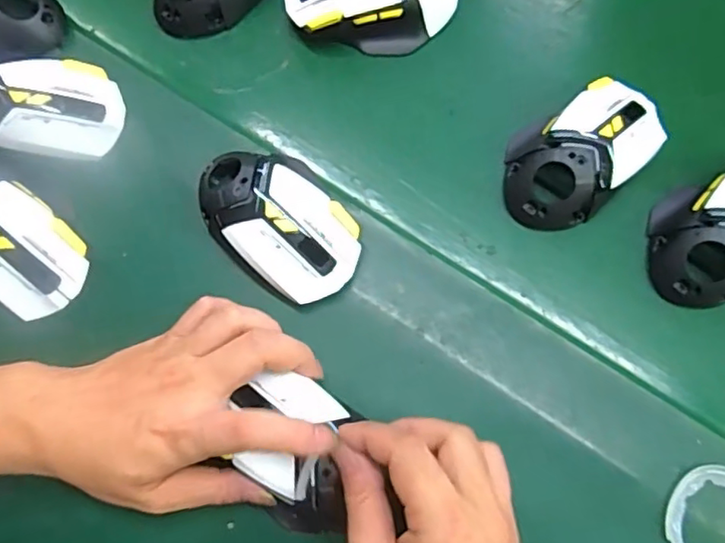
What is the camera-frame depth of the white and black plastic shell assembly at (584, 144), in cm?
40.0
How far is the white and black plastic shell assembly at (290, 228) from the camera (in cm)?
37.9
